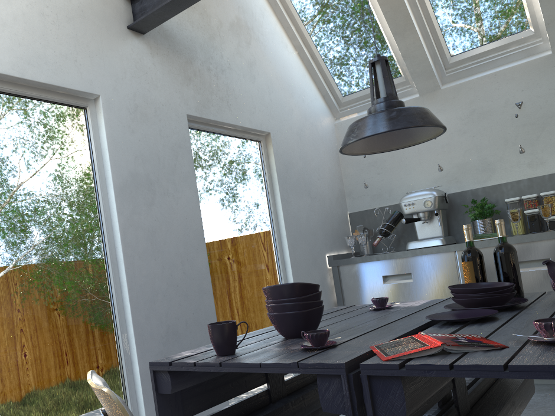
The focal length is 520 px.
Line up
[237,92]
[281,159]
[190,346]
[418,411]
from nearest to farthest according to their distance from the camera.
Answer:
[418,411], [190,346], [237,92], [281,159]

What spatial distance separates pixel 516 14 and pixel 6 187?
388 centimetres

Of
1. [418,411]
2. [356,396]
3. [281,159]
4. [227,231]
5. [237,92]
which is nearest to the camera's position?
[356,396]

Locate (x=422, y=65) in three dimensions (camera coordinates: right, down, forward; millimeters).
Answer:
(1187, -1162, 4570)

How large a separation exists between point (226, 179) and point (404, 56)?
193cm

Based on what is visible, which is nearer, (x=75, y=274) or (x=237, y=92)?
(x=75, y=274)

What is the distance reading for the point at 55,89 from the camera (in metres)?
2.60

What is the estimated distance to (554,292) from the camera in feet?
7.93

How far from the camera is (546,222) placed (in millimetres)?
4113

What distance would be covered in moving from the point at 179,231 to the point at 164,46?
3.89 feet

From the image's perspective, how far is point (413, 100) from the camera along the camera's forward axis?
4.81 m

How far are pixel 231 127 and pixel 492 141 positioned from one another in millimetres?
2134

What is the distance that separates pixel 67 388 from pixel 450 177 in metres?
3.54

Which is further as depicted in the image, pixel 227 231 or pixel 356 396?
pixel 227 231

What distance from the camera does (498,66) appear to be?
451 centimetres

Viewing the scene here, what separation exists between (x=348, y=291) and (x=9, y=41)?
10.5 ft

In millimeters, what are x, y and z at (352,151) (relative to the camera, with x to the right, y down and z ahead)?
(336, -251, 2425)

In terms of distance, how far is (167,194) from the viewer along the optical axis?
3083mm

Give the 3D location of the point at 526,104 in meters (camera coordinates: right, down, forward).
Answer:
(1.90, -0.78, 4.34)

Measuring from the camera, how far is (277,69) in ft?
14.7

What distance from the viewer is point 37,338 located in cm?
228

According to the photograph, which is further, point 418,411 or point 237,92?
point 237,92

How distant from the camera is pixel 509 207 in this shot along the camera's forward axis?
167 inches
